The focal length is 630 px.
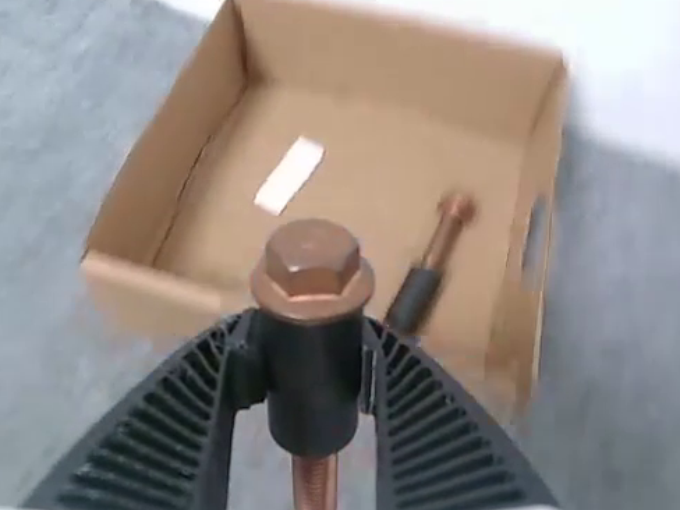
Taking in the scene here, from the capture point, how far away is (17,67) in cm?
40.9

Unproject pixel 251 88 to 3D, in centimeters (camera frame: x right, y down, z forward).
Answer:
(-5.7, -10.7, 40.0)

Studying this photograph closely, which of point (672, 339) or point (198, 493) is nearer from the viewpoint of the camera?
point (198, 493)

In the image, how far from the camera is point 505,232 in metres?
0.354

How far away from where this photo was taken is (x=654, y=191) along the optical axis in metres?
0.373

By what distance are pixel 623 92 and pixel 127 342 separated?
309 millimetres

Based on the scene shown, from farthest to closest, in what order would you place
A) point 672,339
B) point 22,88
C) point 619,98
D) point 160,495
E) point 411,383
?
point 22,88, point 619,98, point 672,339, point 411,383, point 160,495

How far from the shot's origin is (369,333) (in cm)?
12.3

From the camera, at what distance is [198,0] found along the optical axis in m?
0.429

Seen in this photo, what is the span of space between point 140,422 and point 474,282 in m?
0.265

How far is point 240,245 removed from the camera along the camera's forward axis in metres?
0.344

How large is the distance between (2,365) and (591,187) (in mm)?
334

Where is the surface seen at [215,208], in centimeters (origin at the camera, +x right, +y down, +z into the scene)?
(-7.1, -2.7, 35.6)

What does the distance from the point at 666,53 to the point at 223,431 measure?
0.334 metres

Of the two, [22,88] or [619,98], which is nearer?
[619,98]

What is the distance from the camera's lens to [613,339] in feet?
1.072

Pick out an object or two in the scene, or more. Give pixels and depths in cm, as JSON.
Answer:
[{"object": "sleeved bolt", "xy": [311, 273], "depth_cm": 10.8}, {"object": "cardboard box", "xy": [179, 153], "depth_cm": 33.7}]

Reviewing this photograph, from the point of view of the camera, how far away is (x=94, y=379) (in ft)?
1.013
